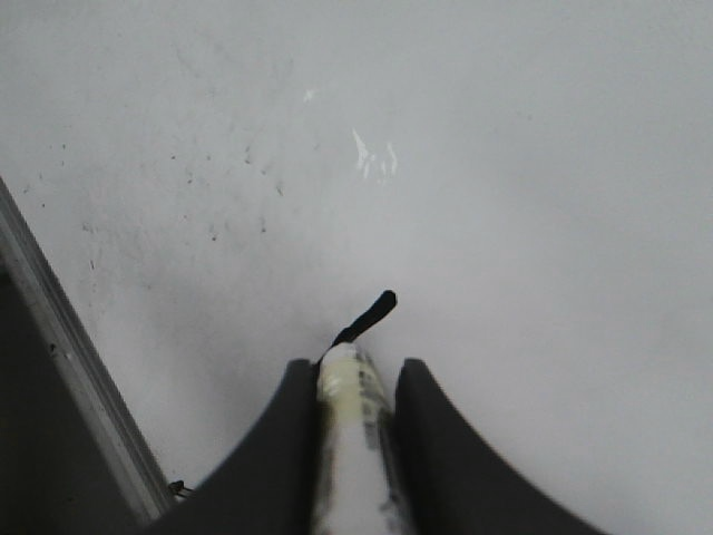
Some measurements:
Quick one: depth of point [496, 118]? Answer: Close to 0.170 metres.
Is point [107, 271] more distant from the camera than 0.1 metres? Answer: Yes.
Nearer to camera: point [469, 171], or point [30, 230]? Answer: Point [469, 171].
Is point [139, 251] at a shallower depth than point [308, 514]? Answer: No.
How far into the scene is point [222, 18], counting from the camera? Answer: Roughly 0.220 metres from the viewpoint.
